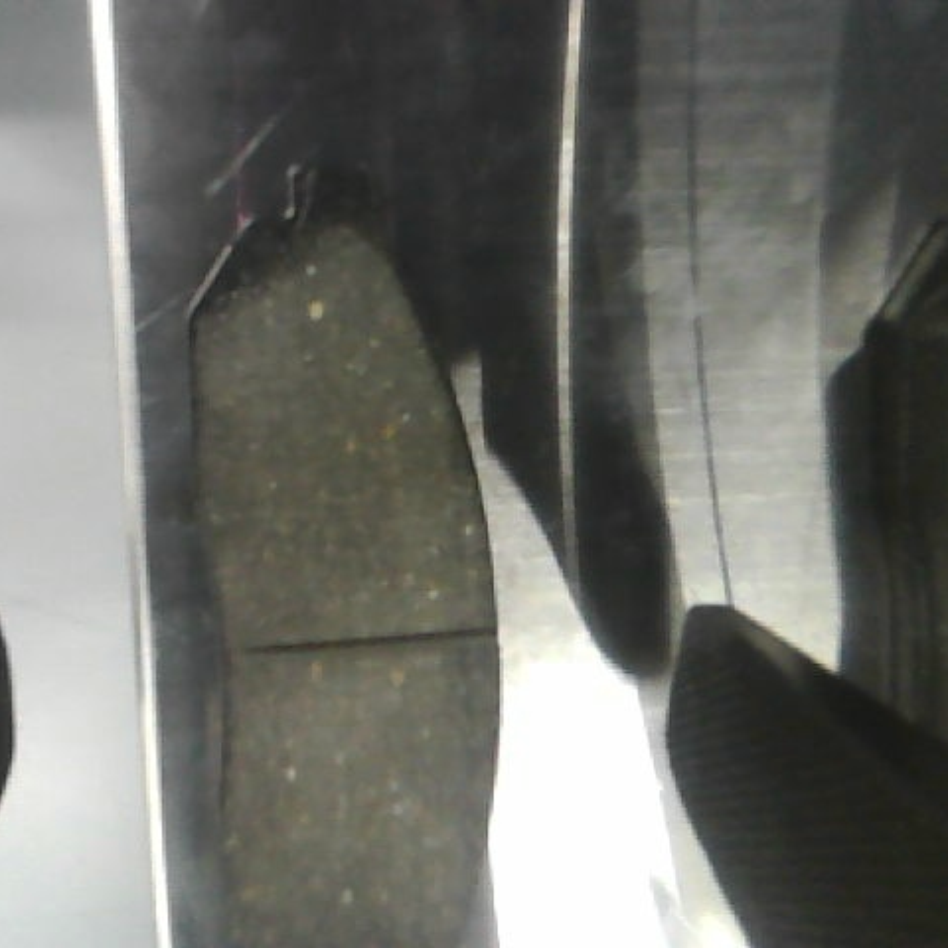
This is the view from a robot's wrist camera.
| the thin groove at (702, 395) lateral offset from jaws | 4.7cm right |
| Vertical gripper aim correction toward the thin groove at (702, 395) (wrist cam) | up |
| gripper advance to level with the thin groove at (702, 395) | 1.9cm |
